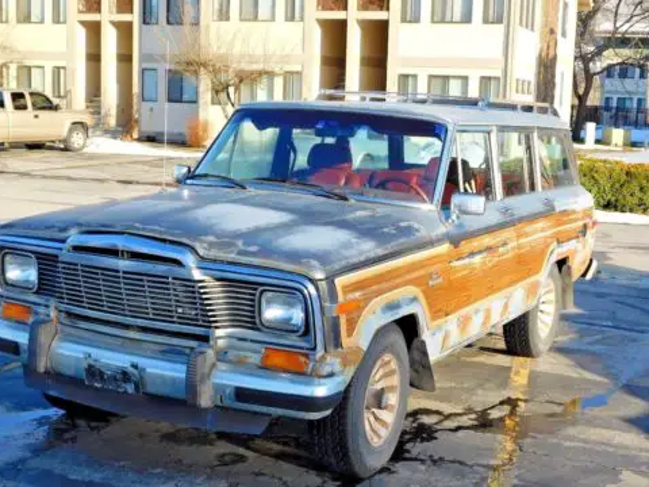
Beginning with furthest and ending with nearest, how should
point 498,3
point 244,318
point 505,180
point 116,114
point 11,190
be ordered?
point 116,114, point 498,3, point 11,190, point 505,180, point 244,318

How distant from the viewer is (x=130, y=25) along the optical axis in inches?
1651

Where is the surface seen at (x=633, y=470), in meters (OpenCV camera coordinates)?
(1.73, 1.27, 5.60)

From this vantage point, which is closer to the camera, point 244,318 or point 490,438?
point 244,318

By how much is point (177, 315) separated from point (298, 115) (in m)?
2.18

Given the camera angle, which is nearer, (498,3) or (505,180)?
(505,180)

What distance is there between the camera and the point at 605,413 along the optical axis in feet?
22.0

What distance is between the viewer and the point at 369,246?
5.14 metres

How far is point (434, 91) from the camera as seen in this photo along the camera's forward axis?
36761mm

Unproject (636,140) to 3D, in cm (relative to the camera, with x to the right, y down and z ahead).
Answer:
(1767, -586, 5655)

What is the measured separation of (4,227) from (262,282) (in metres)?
1.72

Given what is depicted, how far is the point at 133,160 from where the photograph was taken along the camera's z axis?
30.2 meters

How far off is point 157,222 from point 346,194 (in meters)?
1.46

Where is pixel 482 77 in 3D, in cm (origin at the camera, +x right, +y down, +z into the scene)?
(565, -594, 3588)

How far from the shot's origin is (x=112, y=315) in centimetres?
510

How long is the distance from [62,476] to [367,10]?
110 feet

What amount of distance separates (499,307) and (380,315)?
6.31ft

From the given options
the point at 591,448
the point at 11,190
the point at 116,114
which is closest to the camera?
the point at 591,448

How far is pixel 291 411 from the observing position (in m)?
4.66

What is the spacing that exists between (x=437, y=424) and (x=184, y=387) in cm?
213

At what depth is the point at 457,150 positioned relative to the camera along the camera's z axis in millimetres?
6443

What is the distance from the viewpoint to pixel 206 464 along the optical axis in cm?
543
